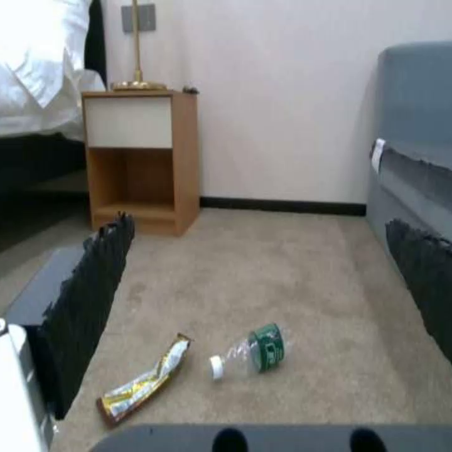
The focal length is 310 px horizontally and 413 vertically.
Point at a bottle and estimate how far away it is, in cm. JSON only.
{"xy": [257, 353], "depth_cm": 62.3}
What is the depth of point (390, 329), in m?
0.747
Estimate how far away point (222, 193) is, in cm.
161.0
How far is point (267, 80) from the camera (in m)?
1.477
